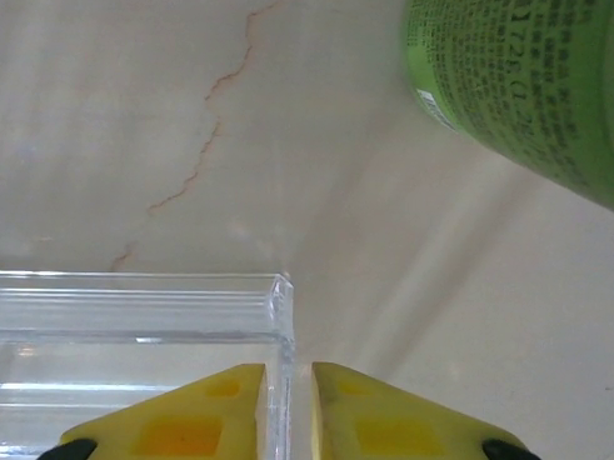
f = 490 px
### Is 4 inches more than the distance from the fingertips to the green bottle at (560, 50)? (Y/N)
Y

